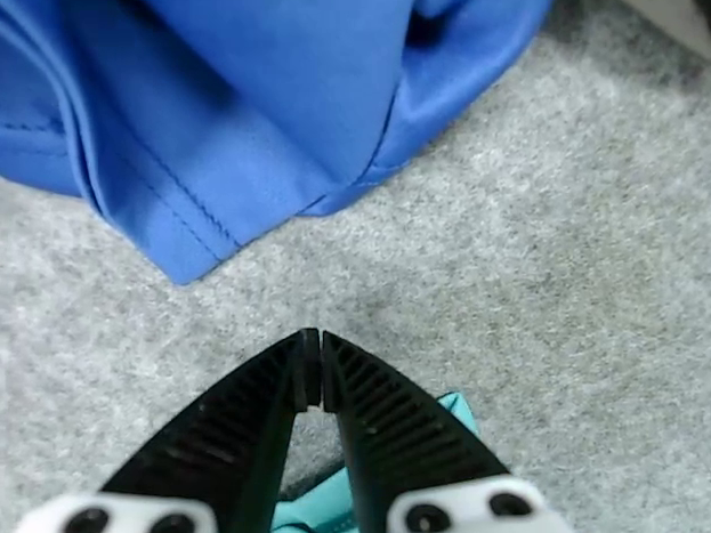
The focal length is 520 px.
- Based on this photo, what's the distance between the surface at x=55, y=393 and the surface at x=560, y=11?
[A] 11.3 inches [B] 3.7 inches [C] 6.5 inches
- C
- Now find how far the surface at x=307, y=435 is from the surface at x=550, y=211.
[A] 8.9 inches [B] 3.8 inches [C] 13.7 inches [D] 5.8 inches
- B
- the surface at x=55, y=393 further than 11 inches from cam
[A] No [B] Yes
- A
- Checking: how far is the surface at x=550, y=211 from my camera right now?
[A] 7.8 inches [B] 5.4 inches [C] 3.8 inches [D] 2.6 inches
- B
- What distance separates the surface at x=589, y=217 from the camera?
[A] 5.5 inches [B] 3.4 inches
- A
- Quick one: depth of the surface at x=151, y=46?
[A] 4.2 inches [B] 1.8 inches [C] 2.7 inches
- A
